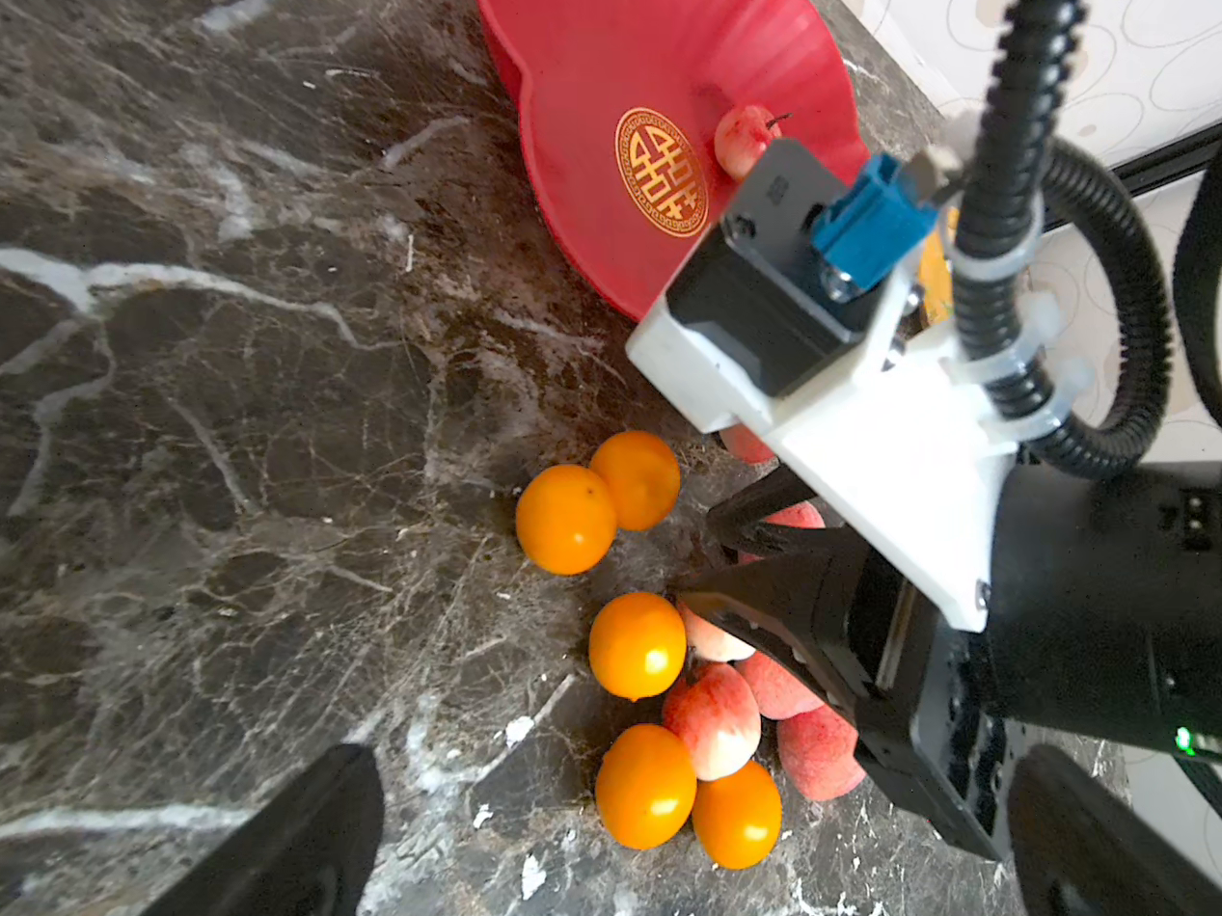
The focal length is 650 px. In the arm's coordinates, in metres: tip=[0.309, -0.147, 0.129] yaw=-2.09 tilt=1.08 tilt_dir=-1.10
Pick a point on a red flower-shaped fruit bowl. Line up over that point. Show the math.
Red flower-shaped fruit bowl: at (646, 17)
Where the gripper would land: (372, 734)
Gap right in the picture ≈ 0.075 m
Gap up in the picture ≈ 0.296 m
Picture right, in the arm's axes = (cos(yaw), sin(yaw)) = (cos(-2.09), sin(-2.09)) = (-0.496, -0.868)
Picture up, in the arm's axes = (-sin(yaw), cos(yaw)) = (0.868, -0.496)
Move = gap right × picture right + gap up × picture up = 0.075 × (-0.496, -0.868) + 0.296 × (0.868, -0.496) = (0.220, -0.212) m
Goal = tip + move = (0.309, -0.147) + (0.220, -0.212) = (0.529, -0.359) m
Length of the move = √(0.220² + (-0.212)²) = 0.306 m
Lined up already (within 0.02 m)? 0.306 ≥ 0.02, so no
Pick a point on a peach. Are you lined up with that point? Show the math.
Peach: at (711, 709)
Where the gripper would land: (372, 734)
Gap right in the picture ≈ 0.102 m
Gap up in the picture ≈ 0.003 m
Picture right, in the arm's axes = (cos(yaw), sin(yaw)) = (cos(-2.09), sin(-2.09)) = (-0.496, -0.868)
Picture up, in the arm's axes = (-sin(yaw), cos(yaw)) = (0.868, -0.496)
Move = gap right × picture right + gap up × picture up = 0.102 × (-0.496, -0.868) + 0.003 × (0.868, -0.496) = (-0.048, -0.090) m
Goal = tip + move = (0.309, -0.147) + (-0.048, -0.090) = (0.261, -0.237) m
Length of the move = √((-0.048)² + (-0.090)²) = 0.102 m
Lined up (within 0.02 m)? 0.102 ≥ 0.02, so no
